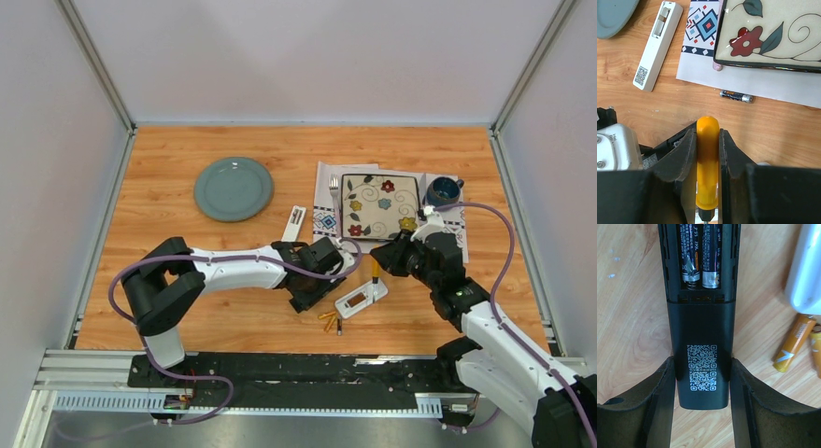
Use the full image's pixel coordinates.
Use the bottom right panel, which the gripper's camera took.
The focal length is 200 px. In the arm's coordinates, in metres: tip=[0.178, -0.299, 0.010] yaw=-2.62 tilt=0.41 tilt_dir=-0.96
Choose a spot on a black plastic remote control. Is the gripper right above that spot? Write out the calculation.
Black plastic remote control: pixel (700, 327)
Where the gripper would land: (703, 361)
Gap right in the picture ≈ -0.002 m
Gap up in the picture ≈ 0.036 m
Picture right, in the arm's axes = (cos(yaw), sin(yaw)) = (cos(-2.62), sin(-2.62)) = (-0.867, -0.498)
Picture up, in the arm's axes = (-sin(yaw), cos(yaw)) = (0.498, -0.867)
Move = gap right · picture right + gap up · picture up = -0.002 · (-0.867, -0.498) + 0.036 · (0.498, -0.867) = (0.020, -0.030) m
New position = tip + move = (0.178, -0.299) + (0.020, -0.030) = (0.198, -0.329) m
Distance to move = √(0.020² + (-0.030)²) = 0.036 m
Lined up (within 0.02 m)? 0.036 ≥ 0.02, so no
